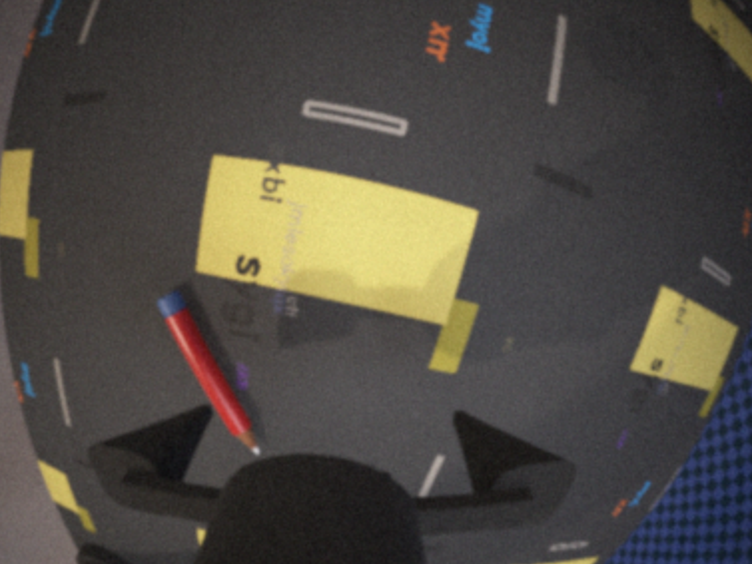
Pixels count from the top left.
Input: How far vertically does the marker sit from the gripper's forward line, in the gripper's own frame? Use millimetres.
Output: 6 mm up
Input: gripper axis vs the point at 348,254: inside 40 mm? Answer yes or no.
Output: no
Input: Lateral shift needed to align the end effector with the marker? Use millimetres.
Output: 64 mm to the left
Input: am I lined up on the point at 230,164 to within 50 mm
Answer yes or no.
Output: no
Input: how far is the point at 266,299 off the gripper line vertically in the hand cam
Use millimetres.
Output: 37 mm up
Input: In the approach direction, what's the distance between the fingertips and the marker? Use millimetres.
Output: approximately 29 mm
